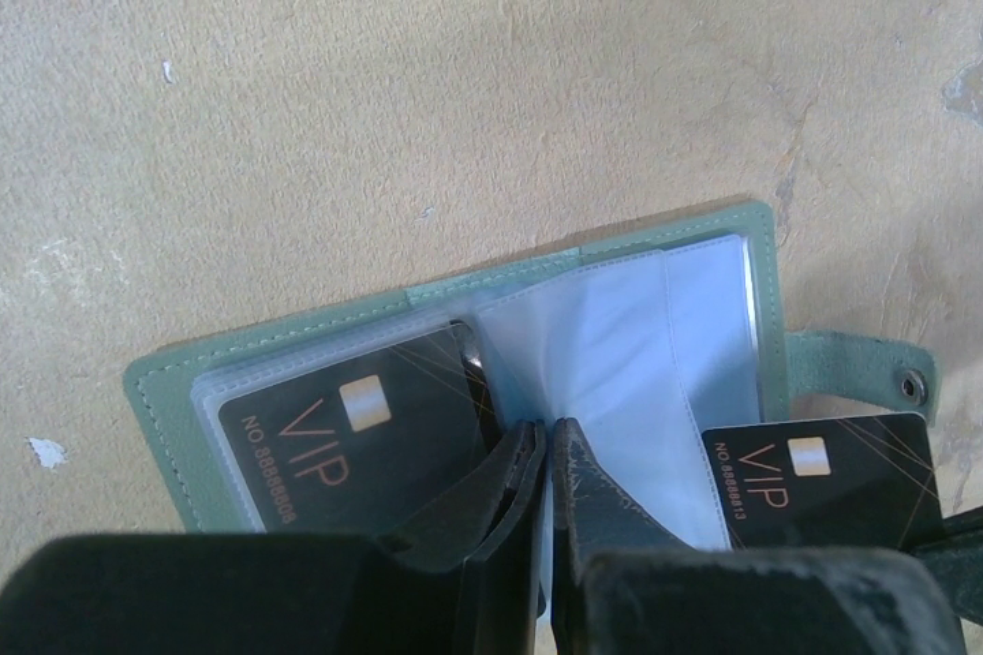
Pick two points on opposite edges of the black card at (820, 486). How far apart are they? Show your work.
Real span ≈ 5.1 cm
Opposite edges: (720, 495), (934, 478)
Span in the image = √((934 − 720)² + (495 − 478)²) = 215 px
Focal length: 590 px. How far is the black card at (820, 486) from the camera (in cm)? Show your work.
Depth = focal length × real span / span in the image = 590 × 5.1 / 215 = 14.0 cm
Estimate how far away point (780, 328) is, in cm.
17.3
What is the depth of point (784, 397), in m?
0.18
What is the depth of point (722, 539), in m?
0.17
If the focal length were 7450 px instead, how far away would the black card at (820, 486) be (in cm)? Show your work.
Depth = focal length × real span / span in the image = 7450 × 5.1 / 215 = 176.7 cm
